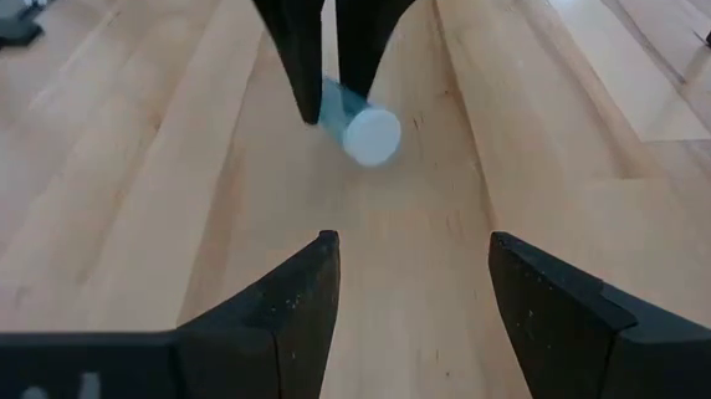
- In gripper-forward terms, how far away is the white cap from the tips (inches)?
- About 3.1 inches.
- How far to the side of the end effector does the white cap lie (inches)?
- 0.6 inches left.
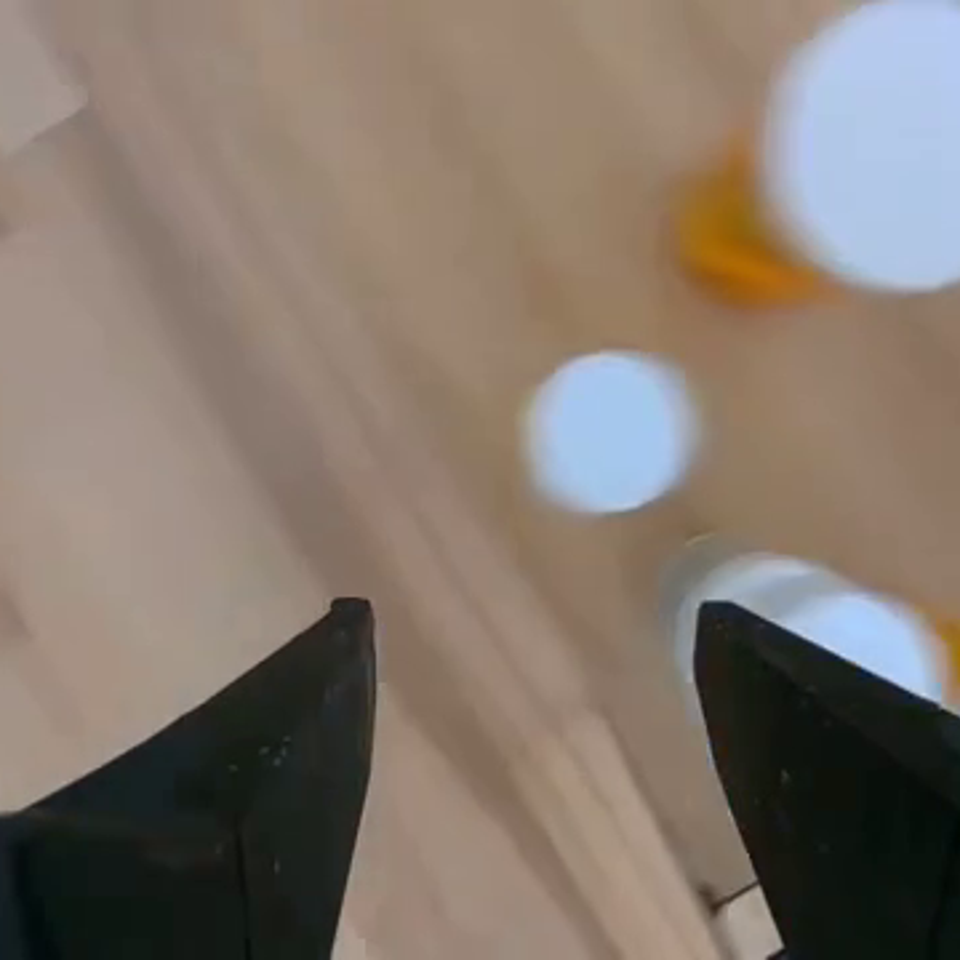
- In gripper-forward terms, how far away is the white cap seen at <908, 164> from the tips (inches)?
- About 1.7 inches.
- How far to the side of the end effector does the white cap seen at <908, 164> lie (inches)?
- 2.2 inches right.
